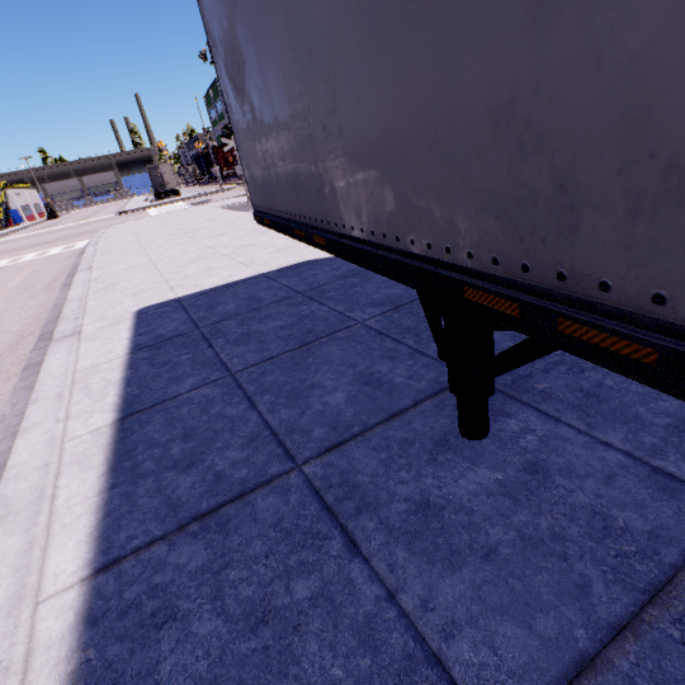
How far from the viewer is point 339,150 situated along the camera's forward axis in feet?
6.65

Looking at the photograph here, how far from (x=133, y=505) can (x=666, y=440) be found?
2659 mm

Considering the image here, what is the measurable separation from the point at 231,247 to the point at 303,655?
8.19 meters

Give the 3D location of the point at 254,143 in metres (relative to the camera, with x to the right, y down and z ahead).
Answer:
(-0.77, -1.74, 3.55)

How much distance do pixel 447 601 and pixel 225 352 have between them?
9.39 feet

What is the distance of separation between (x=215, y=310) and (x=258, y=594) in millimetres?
3841

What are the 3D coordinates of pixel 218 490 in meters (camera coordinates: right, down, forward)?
(-0.65, 0.78, 2.14)

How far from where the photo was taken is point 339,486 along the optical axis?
201 centimetres

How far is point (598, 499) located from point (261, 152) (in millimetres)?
3323

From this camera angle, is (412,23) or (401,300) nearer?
(412,23)

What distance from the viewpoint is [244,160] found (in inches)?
164

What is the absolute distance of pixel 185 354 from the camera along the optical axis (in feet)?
12.7

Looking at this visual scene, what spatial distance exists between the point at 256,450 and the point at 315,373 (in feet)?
2.82

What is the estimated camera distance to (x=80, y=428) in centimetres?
299

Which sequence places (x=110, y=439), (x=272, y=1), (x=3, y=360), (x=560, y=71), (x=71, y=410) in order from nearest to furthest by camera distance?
(x=560, y=71) < (x=272, y=1) < (x=110, y=439) < (x=71, y=410) < (x=3, y=360)

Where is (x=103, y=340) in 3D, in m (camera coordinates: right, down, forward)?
(-2.77, -0.02, 4.69)

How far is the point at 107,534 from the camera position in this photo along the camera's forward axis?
6.56 feet

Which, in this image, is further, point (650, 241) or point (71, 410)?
point (71, 410)

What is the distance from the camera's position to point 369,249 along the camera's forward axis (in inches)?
79.7

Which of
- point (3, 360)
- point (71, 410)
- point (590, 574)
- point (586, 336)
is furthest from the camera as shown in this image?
point (3, 360)

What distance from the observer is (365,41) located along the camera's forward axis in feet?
4.96

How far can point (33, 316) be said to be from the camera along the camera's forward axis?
24.7ft

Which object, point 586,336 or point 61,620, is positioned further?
point 61,620
